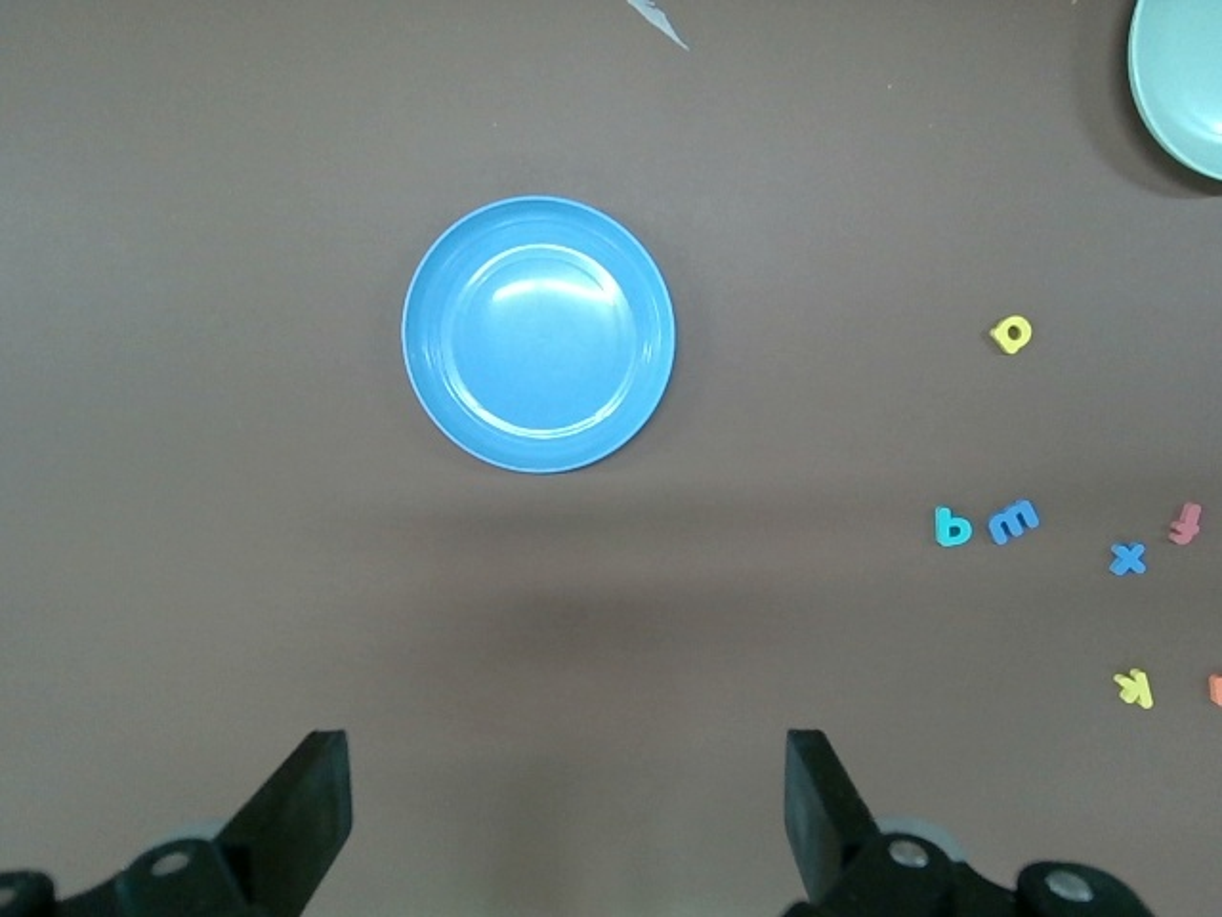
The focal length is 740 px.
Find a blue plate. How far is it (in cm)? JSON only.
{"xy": [537, 314], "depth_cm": 55.0}
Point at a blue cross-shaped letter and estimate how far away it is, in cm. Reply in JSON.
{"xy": [1127, 562], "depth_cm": 58.6}
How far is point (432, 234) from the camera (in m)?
0.546
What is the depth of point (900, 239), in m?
0.548
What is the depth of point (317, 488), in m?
0.577
